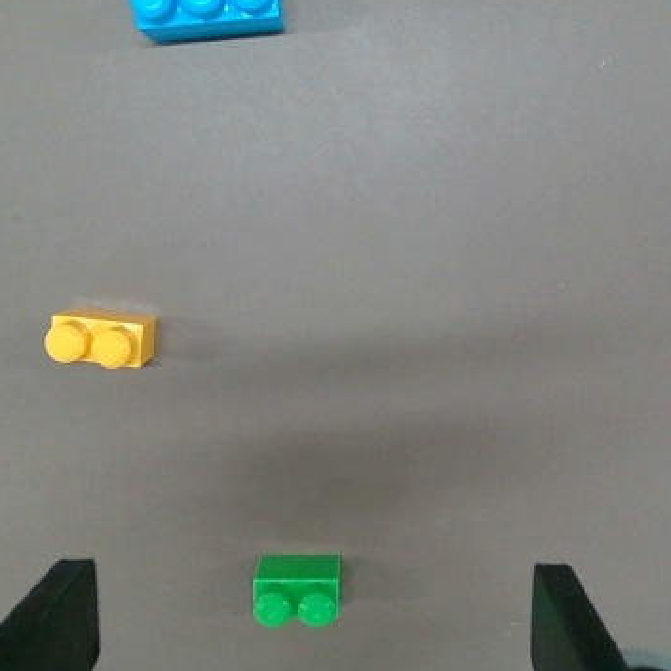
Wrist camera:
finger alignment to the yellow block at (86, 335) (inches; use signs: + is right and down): (-7.0, -0.4)
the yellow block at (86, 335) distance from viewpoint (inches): 19.5
